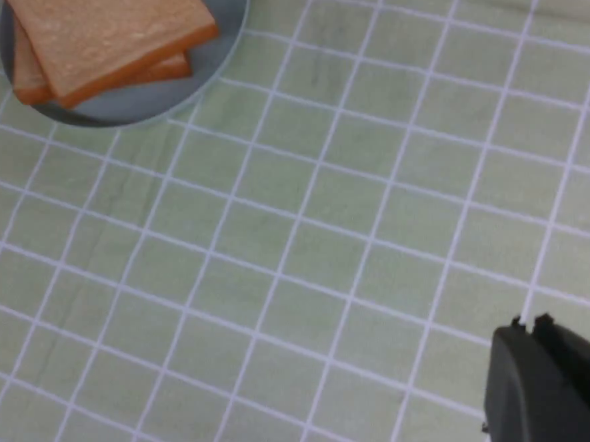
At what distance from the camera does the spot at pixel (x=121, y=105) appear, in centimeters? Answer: 42.5
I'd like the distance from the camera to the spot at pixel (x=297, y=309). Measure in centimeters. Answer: 36.7
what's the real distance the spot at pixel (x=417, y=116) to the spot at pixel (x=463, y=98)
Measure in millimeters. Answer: 30
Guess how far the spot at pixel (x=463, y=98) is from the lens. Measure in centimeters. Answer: 38.4
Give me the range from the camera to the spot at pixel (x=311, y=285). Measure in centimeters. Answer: 37.0
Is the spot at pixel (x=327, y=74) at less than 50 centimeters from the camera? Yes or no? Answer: yes
